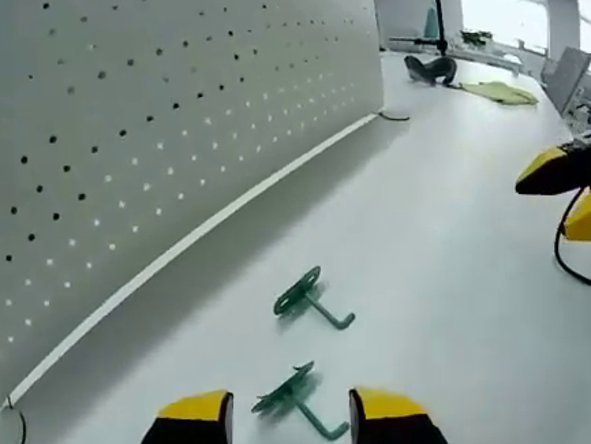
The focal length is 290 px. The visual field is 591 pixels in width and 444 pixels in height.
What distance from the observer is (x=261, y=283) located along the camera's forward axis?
0.713ft

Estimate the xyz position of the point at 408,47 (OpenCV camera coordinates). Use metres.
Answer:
(0.882, -1.393, 1.841)

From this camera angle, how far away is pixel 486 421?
0.11 meters

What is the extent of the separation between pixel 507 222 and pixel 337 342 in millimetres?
208

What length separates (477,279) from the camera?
0.19 m

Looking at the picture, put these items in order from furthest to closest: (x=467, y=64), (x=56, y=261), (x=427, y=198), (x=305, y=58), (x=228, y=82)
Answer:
(x=467, y=64)
(x=305, y=58)
(x=427, y=198)
(x=228, y=82)
(x=56, y=261)

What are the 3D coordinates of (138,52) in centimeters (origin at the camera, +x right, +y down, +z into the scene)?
(-11.9, -13.7, 17.3)

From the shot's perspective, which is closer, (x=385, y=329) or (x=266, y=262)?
(x=385, y=329)

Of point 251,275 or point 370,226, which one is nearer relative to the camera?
point 251,275

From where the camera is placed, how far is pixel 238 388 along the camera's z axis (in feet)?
0.49

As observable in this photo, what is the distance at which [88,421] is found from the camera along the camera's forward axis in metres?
0.13

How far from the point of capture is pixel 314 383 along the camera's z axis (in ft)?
0.48

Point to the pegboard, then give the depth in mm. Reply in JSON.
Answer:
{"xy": [115, 114], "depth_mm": 178}

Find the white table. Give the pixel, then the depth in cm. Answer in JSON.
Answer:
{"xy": [456, 262], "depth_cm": 20.2}

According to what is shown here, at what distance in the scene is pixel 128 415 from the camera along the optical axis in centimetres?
13.5

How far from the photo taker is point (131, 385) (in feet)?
0.51

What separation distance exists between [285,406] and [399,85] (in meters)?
0.81

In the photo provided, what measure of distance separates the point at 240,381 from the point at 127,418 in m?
0.09

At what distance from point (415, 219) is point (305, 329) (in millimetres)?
147
